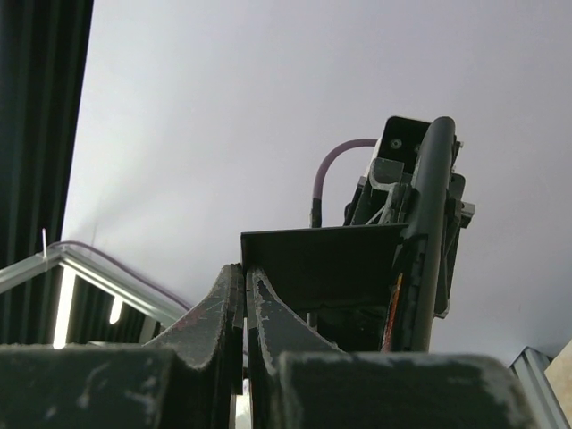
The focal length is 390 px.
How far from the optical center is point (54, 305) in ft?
9.050

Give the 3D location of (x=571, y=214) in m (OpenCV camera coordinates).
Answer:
(0.397, 0.000, 0.566)

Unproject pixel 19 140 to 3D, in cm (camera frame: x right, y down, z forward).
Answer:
(-141.3, -39.1, 192.9)

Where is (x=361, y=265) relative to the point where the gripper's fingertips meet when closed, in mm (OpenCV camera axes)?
(46, -1, 12)

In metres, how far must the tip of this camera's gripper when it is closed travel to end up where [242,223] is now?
0.578

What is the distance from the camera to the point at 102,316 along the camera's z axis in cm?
347.2

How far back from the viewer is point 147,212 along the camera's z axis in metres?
0.780

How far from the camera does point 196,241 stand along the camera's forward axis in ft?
2.515

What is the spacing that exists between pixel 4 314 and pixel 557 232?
3.102 metres

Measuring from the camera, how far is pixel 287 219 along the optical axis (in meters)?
0.694

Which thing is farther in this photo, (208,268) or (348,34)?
(208,268)

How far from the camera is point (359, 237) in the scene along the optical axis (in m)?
0.155

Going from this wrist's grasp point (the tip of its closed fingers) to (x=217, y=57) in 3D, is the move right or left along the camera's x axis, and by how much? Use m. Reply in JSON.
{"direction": "left", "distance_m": 0.099}

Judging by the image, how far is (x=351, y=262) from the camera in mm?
159

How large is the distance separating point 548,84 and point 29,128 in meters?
2.246

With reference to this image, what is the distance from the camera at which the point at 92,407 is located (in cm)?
2.9

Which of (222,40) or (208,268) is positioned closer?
(222,40)

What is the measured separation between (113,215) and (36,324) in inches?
105.02

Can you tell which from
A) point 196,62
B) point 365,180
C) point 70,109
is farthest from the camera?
point 70,109

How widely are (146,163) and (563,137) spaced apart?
676mm

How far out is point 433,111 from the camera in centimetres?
57.6

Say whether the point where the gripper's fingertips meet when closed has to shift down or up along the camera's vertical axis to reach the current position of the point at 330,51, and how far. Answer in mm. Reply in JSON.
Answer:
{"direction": "up", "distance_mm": 267}

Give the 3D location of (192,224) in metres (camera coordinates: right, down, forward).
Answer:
(-0.186, 0.021, 0.756)

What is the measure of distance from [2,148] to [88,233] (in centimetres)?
147.8

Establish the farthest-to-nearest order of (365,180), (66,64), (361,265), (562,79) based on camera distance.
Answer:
1. (66,64)
2. (562,79)
3. (365,180)
4. (361,265)

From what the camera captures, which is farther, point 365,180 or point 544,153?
point 544,153

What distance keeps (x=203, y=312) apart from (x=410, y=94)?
56.0 cm
